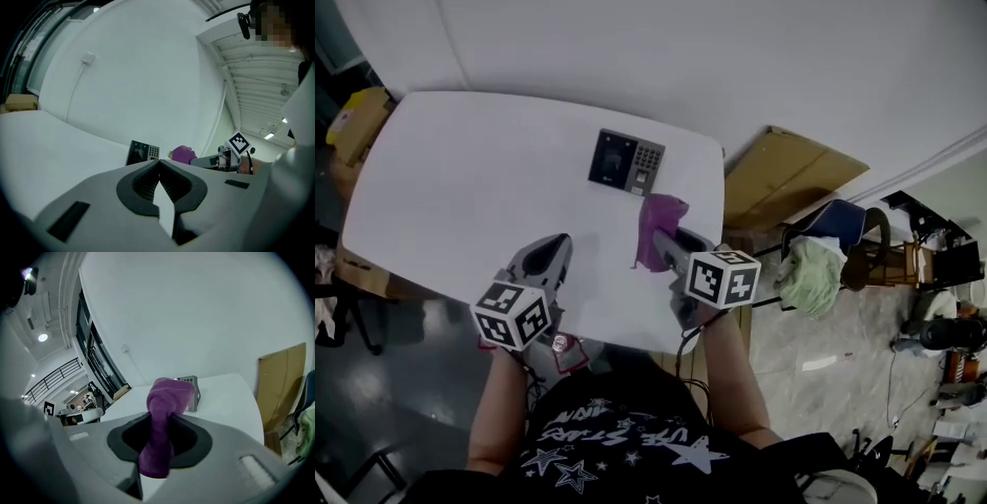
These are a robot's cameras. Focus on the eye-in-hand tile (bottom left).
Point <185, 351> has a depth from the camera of 504 mm.
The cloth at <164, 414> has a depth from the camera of 93 mm.
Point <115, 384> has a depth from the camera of 2458 mm.
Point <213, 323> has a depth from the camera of 325 mm.
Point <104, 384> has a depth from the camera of 2949 mm.
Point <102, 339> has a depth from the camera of 907 mm.
